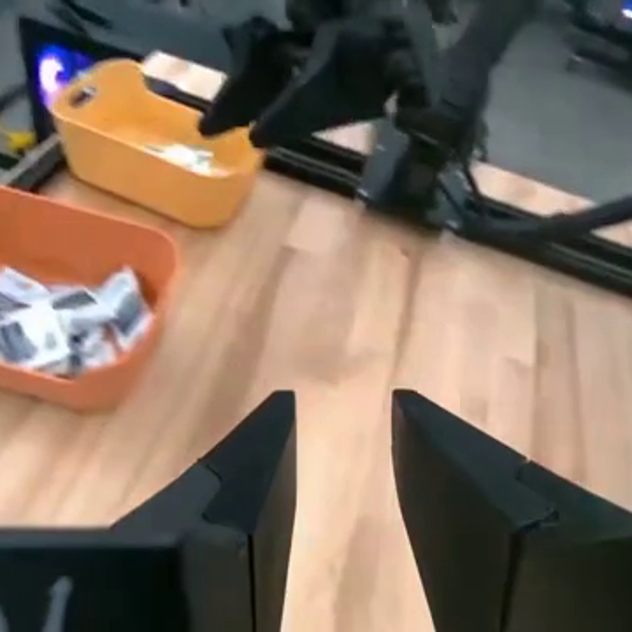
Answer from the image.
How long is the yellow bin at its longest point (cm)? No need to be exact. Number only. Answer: 21
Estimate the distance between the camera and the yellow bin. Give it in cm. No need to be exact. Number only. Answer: 64
